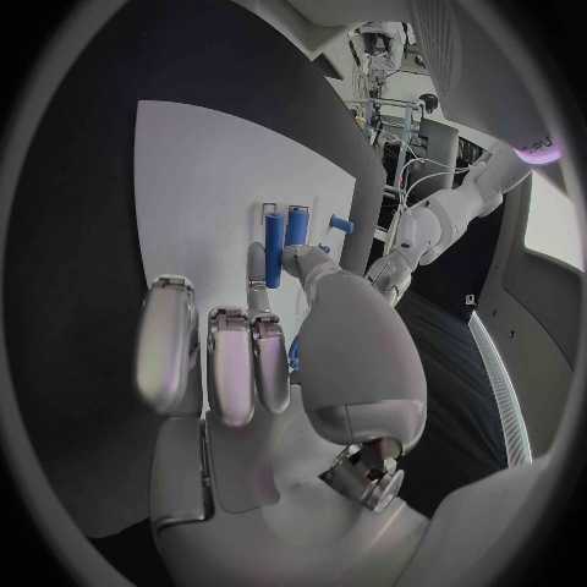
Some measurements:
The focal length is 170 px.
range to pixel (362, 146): 31.3 cm
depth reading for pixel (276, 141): 15.6 cm
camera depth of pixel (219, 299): 17.0 cm
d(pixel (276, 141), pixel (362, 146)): 28.7 cm
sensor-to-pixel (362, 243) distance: 52.1 cm
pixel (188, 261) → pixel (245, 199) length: 7.4 cm
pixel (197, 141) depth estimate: 9.9 cm
